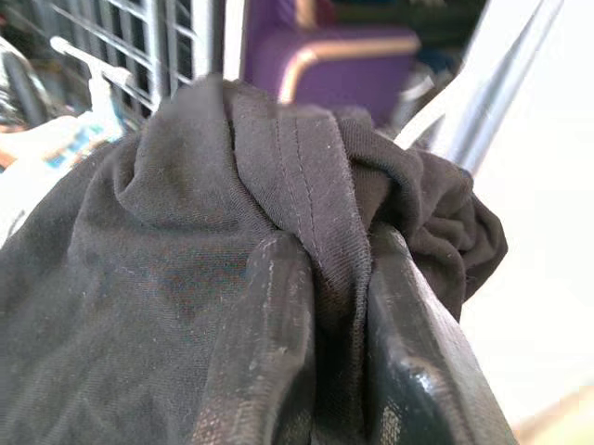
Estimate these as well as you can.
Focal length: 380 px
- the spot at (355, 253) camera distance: 0.071 m
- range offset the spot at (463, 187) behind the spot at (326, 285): 0.055 m
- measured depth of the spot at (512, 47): 0.480 m
